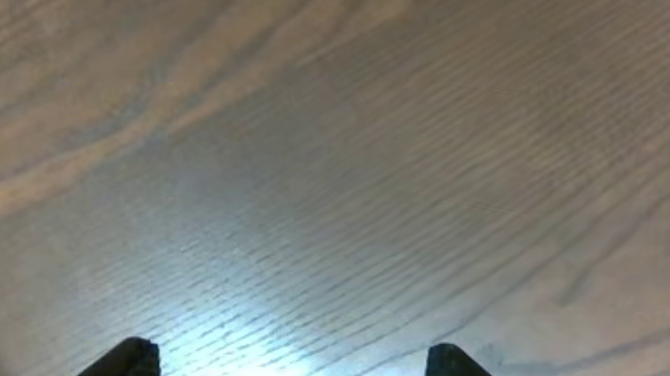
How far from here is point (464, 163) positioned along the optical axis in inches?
12.11

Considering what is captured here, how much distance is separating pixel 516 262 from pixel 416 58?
0.122 m

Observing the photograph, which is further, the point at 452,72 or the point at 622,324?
the point at 622,324

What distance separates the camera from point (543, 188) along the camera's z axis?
12.37 inches

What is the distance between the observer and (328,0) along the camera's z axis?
28.6 cm

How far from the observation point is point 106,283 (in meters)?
0.301

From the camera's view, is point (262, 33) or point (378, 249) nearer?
point (262, 33)

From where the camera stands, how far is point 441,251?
1.034 feet

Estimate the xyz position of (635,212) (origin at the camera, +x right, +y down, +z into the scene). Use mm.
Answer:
(158, 13, 321)

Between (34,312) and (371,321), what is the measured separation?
0.594ft

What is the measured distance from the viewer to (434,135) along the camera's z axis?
303 millimetres

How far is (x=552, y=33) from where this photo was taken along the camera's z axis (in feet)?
0.983

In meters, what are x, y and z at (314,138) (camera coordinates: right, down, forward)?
(-0.011, -0.025, 0.298)

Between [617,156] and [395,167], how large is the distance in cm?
11.7

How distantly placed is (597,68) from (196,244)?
0.225 m

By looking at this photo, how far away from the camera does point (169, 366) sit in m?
0.313

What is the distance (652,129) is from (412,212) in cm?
13.2

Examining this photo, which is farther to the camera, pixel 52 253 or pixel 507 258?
pixel 507 258

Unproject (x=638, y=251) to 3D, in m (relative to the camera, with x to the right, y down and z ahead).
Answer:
(0.162, 0.034, 0.325)

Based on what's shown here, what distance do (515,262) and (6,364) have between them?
281mm

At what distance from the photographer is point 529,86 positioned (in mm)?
304
